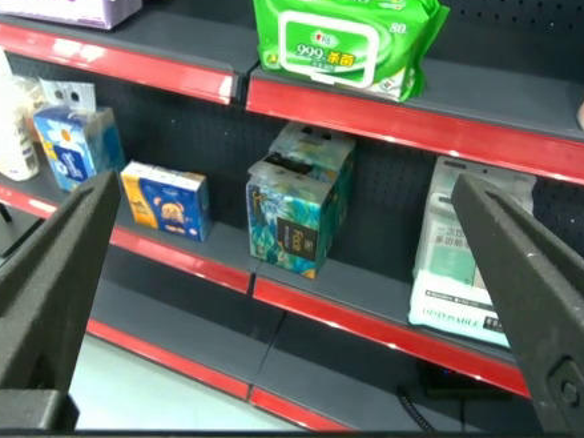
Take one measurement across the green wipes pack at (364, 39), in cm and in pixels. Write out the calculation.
Physical size ≈ 18.7 cm
Edge pixels: (257, 26), (427, 48)
Apparent size = √((427 − 257)² + (48 − 26)²) = 171 px
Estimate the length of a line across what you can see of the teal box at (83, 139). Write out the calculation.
Physical size ≈ 14.9 cm
Edge pixels: (45, 154), (116, 128)
Apparent size = √((116 − 45)² + (154 − 128)²) = 76 px
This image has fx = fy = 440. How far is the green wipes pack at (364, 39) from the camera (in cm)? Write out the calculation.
Distance = focal length × physical size / apparent size = 440 × 18.7 / 171 = 48.1 cm
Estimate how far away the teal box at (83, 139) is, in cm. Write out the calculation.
Distance = focal length × physical size / apparent size = 440 × 14.9 / 76 = 86.3 cm
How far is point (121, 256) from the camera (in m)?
1.22
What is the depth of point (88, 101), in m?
0.81
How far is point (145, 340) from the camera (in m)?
1.03
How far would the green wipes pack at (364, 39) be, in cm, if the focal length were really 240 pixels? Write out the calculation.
Distance = focal length × physical size / apparent size = 240 × 18.7 / 171 = 26.2 cm
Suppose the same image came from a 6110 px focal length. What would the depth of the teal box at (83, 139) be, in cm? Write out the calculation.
Distance = focal length × physical size / apparent size = 6110 × 14.9 / 76 = 1197.9 cm
